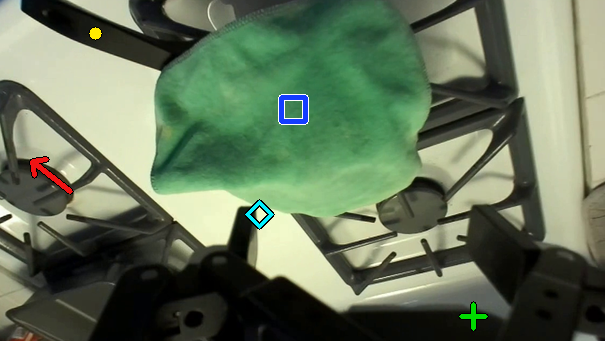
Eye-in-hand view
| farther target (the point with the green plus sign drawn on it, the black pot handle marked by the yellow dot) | the black pot handle marked by the yellow dot |
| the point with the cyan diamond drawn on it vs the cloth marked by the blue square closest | the cloth marked by the blue square |
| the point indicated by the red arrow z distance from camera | 44.4 centimetres |
